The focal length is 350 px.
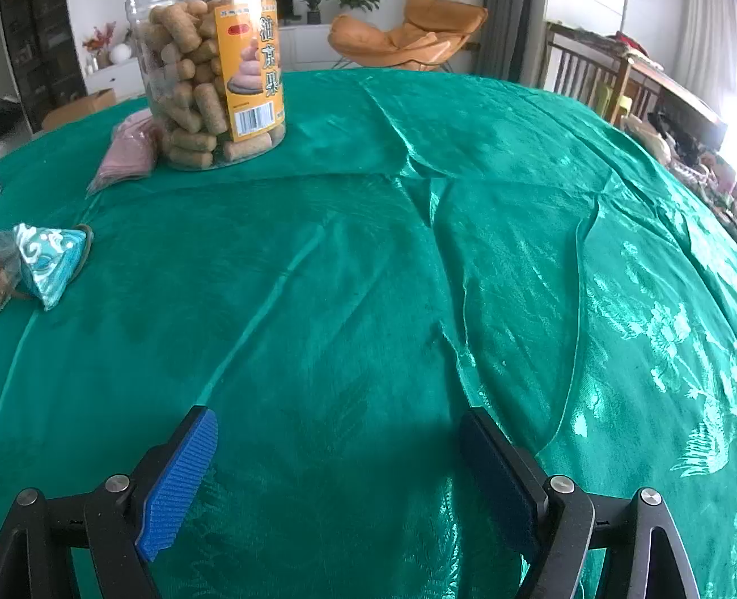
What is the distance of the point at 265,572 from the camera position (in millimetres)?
77

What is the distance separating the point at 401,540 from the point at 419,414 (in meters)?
0.04

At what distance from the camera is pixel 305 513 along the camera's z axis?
9.1 cm

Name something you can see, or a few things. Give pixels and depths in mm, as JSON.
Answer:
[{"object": "teal patterned triangular pouch", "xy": [49, 258], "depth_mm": 126}]

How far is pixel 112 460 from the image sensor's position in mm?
92

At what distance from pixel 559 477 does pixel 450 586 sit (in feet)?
0.16

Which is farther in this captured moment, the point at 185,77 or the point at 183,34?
the point at 185,77

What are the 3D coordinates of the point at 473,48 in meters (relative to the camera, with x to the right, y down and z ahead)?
(0.784, -1.775, 1.939)

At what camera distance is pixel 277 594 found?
2.87 inches

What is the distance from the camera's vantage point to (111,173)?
0.20 m

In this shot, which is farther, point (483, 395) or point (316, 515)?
point (483, 395)

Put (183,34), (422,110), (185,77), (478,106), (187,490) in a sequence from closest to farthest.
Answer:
(187,490) → (183,34) → (185,77) → (422,110) → (478,106)

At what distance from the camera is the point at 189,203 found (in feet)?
0.62

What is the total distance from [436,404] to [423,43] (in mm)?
1667

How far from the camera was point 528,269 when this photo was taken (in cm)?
16.8

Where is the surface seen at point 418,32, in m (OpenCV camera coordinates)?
(0.326, -1.538, 1.574)

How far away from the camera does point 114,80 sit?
5.907 feet

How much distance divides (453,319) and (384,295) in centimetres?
3.1
